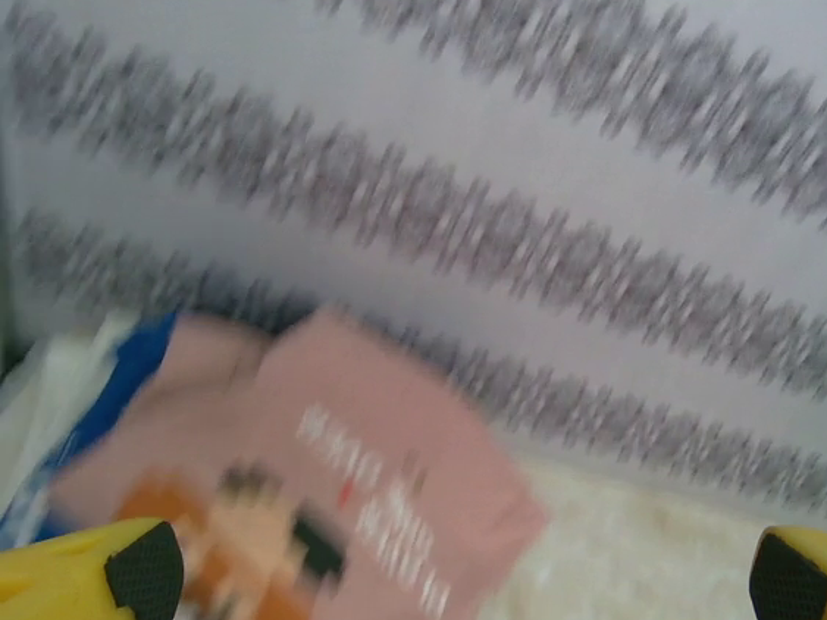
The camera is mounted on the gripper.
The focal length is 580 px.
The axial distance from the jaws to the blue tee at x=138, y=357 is 0.261 m.
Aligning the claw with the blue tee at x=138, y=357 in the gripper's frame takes 0.213 m left and 0.102 m down.
